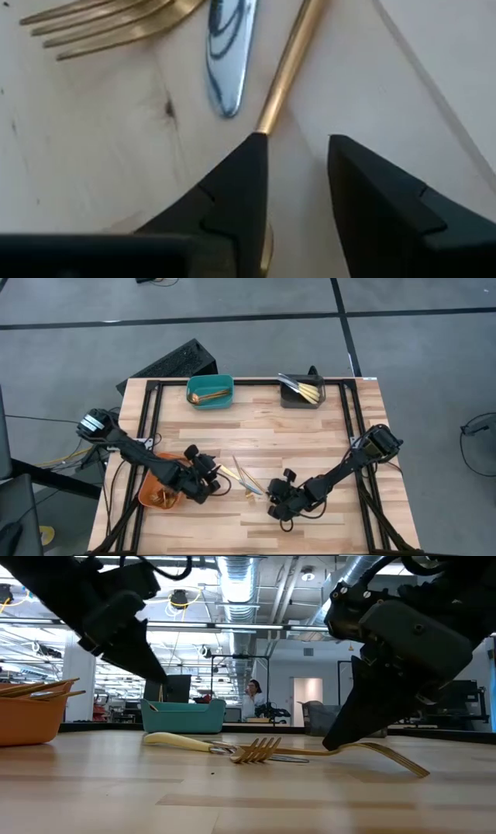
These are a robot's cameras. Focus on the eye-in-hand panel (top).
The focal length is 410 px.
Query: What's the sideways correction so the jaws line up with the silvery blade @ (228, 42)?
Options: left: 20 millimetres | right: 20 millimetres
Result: left: 20 millimetres
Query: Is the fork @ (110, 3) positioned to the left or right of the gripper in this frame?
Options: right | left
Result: left
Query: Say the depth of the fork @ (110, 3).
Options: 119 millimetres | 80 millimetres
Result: 119 millimetres
